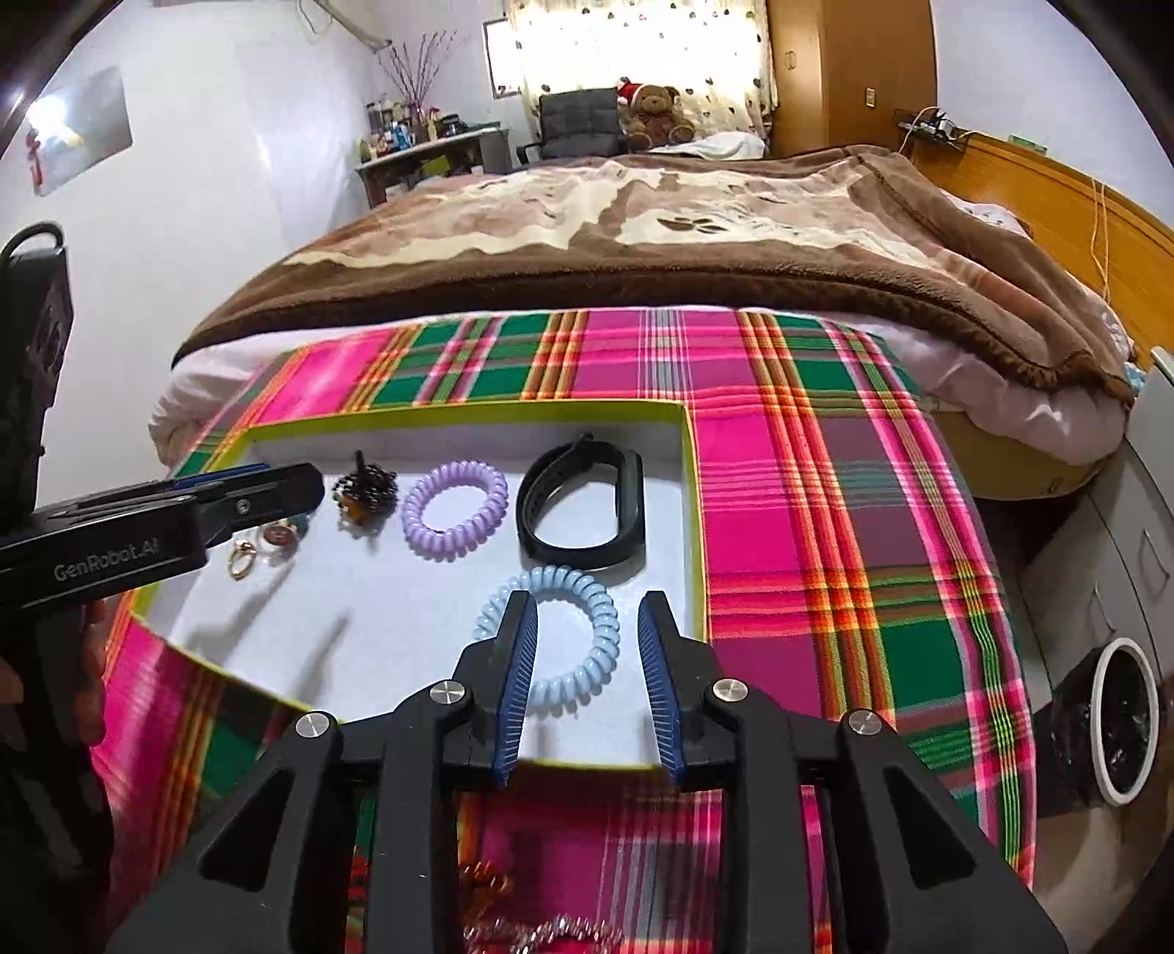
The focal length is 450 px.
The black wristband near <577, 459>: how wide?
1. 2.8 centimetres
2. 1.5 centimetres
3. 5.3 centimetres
3. 5.3 centimetres
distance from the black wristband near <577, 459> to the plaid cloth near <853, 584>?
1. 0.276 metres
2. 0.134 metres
2. 0.134 metres
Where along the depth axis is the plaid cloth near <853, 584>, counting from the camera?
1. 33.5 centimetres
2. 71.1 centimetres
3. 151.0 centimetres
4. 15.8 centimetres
4. 15.8 centimetres
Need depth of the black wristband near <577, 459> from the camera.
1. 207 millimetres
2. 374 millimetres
1. 207 millimetres
